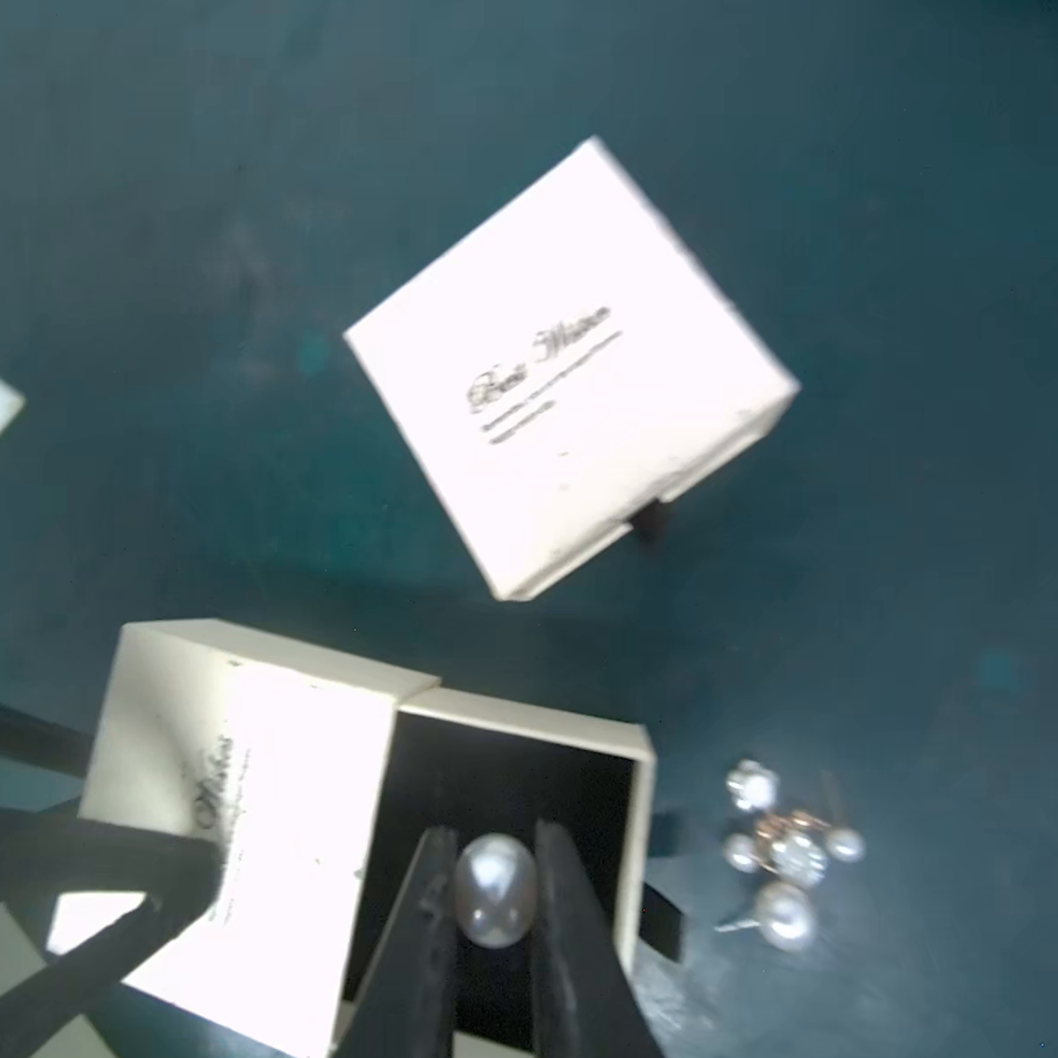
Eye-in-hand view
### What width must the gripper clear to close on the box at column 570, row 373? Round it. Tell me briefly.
Around 8cm, I'd say.

